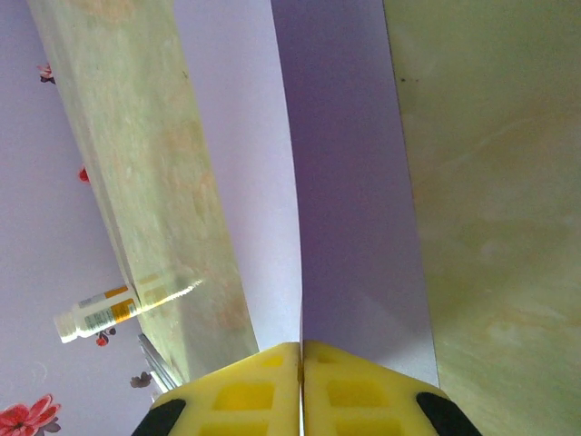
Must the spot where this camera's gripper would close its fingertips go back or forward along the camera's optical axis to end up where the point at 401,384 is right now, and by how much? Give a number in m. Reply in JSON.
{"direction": "back", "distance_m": 0.026}

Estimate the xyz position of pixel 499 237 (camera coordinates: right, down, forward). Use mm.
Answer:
(43, 4, 73)

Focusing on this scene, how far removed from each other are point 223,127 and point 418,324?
4.27 inches

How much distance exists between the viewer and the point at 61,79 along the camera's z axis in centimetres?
47.2

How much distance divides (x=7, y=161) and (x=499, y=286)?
0.70m

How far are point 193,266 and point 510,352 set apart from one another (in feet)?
0.69

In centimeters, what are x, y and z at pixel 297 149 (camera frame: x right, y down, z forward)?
(0.1, -2.1, 10.7)

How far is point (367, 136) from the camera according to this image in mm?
90

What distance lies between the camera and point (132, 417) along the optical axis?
0.68 m

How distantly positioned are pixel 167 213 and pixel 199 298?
0.221ft

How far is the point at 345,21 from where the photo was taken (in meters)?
0.08

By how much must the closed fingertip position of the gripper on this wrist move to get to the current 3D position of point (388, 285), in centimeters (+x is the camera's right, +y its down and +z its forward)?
(2.5, -1.8, 0.6)

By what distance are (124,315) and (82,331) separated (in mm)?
56

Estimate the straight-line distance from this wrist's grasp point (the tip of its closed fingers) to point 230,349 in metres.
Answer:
0.17

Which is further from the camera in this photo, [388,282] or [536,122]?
[388,282]

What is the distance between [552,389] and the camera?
0.07 m

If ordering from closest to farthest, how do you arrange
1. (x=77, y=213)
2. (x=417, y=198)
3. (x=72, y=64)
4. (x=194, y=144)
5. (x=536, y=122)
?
(x=536, y=122) < (x=417, y=198) < (x=194, y=144) < (x=72, y=64) < (x=77, y=213)

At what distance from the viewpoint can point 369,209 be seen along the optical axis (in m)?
0.10

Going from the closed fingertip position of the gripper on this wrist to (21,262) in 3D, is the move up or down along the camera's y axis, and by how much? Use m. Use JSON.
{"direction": "down", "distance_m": 0.036}

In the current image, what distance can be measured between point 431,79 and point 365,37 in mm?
20

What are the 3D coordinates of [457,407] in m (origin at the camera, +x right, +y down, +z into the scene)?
(0.028, 0.032, 0.059)

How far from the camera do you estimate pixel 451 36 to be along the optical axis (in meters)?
0.07

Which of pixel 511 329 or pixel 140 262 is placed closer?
pixel 511 329

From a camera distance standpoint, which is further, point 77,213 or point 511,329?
point 77,213

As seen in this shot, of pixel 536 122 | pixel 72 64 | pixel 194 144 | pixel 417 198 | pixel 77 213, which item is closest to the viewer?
pixel 536 122

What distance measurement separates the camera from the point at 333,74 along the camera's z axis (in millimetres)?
91

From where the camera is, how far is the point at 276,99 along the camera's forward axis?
0.11 metres
